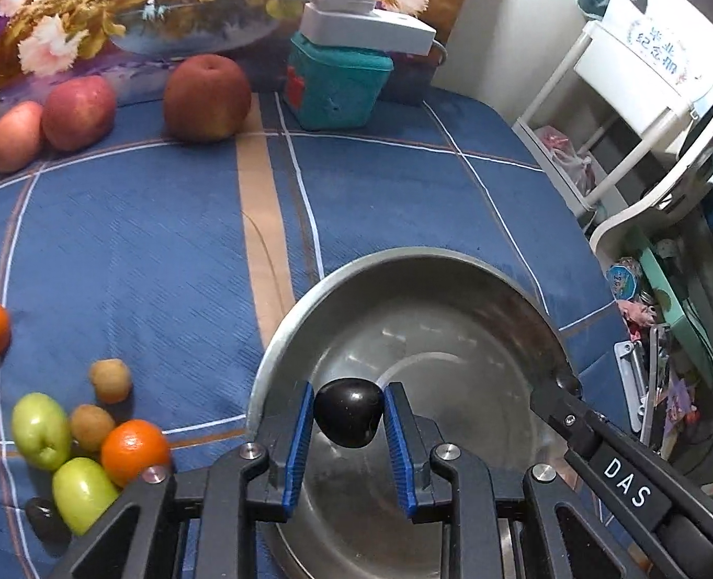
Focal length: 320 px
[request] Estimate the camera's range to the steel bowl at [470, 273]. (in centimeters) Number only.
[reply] 21.4
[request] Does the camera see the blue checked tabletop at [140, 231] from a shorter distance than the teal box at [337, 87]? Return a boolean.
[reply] true
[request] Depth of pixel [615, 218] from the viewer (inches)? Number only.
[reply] 13.2
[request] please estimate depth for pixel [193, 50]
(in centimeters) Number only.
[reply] 22.2
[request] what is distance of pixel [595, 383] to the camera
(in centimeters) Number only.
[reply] 25.3
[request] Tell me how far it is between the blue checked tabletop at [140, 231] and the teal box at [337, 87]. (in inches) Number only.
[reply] 7.7
